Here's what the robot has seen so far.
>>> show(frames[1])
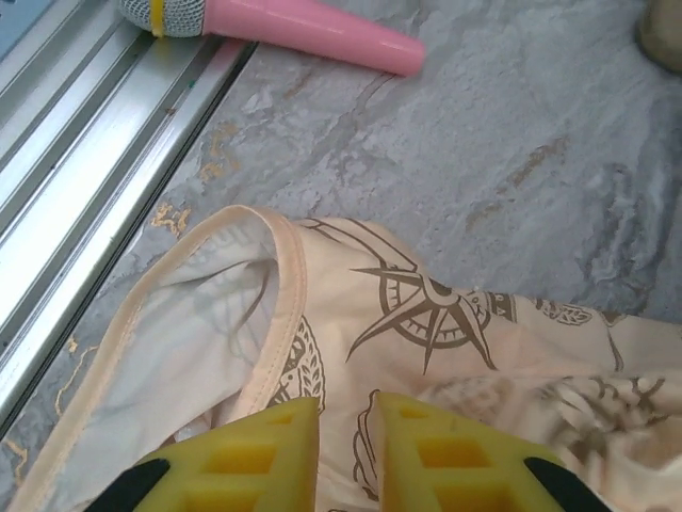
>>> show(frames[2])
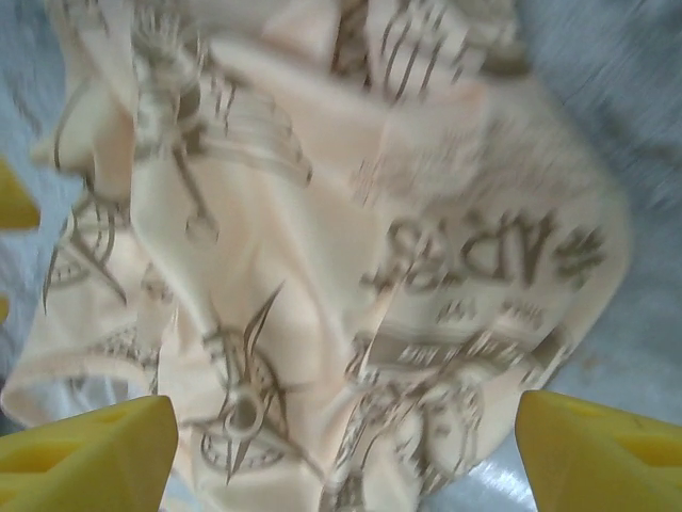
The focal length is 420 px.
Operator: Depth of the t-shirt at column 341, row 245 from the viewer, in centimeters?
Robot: Depth: 17.0 centimeters.
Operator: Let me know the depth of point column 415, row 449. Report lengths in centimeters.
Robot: It's about 16.7 centimeters away.
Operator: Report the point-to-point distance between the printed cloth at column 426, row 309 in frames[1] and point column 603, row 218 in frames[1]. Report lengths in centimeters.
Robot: Estimated: 18.5 centimeters.
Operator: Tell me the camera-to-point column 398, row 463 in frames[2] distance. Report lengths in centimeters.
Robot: It's 17.4 centimeters away.
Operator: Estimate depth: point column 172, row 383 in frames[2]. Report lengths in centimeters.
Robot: Around 19.8 centimeters.
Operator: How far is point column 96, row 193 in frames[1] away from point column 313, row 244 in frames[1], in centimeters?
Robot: Looks like 11.1 centimeters.
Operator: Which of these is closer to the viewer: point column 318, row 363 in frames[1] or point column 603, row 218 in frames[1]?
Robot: Point column 318, row 363 in frames[1].
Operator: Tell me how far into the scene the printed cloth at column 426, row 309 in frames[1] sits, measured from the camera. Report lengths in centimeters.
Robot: 20.8 centimeters from the camera.
